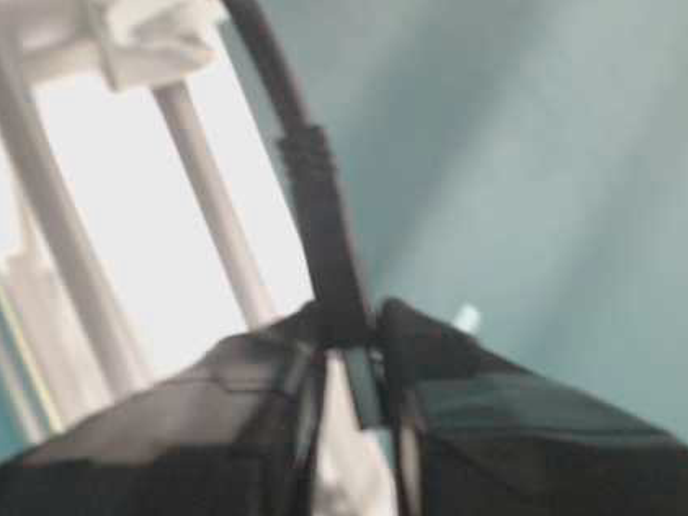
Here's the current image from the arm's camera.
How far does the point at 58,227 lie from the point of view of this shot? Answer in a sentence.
The z-distance from the camera to the point at 58,227 is 18.2 cm.

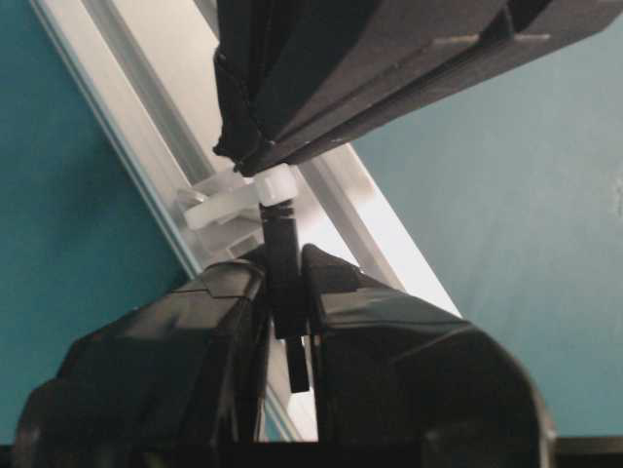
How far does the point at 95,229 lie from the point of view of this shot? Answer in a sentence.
The z-distance from the camera to the point at 95,229 is 18.4 cm.

